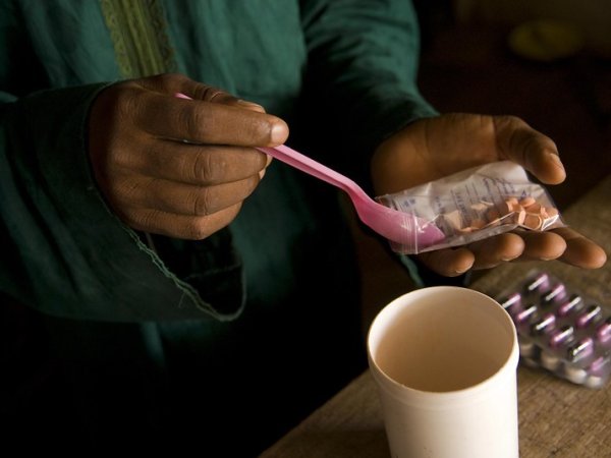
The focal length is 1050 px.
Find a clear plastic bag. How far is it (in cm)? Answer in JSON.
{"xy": [476, 206], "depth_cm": 52.3}
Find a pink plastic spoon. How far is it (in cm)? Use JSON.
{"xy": [364, 204], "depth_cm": 51.3}
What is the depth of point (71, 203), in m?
0.490
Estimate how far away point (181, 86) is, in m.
0.466
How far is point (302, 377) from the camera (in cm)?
66.5
